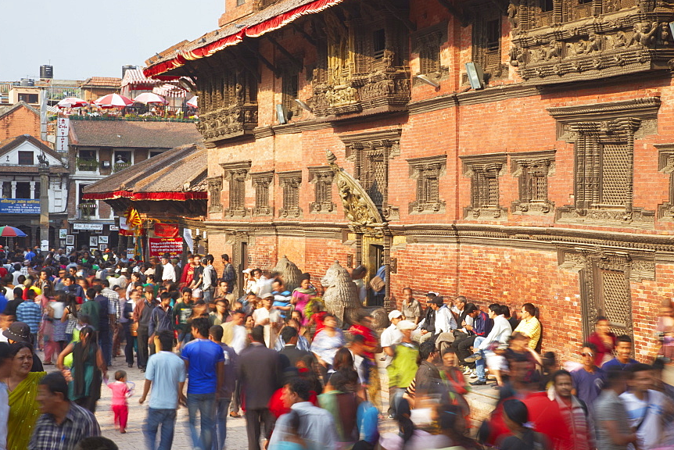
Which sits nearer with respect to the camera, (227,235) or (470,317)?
(470,317)

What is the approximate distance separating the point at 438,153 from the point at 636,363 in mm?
12495

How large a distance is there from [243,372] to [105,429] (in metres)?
3.93

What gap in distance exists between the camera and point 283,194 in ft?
95.3

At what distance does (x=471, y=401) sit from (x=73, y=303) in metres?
7.34

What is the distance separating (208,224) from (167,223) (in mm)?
3129

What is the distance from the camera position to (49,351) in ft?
57.1

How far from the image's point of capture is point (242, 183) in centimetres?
3213

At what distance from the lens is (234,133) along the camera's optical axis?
30875mm

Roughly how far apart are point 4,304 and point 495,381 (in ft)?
30.0

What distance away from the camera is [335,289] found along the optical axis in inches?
822

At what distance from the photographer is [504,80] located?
18.6 meters

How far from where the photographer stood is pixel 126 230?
4834 cm

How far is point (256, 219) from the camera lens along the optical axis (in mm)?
30732

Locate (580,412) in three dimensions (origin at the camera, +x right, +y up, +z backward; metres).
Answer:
(2.12, -1.64, -8.01)

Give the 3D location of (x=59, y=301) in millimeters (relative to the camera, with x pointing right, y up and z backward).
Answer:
(-5087, -1399, -16894)

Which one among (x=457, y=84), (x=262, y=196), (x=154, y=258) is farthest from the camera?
(x=154, y=258)

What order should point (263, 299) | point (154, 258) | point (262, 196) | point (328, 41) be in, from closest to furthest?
point (263, 299), point (328, 41), point (262, 196), point (154, 258)

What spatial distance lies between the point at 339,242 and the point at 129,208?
17.3 m

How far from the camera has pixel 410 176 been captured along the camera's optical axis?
22.2 metres

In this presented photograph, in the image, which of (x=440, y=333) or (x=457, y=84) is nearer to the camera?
(x=440, y=333)

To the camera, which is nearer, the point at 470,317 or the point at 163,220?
the point at 470,317

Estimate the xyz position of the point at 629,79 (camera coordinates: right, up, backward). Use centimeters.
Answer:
(493, 246, -1544)
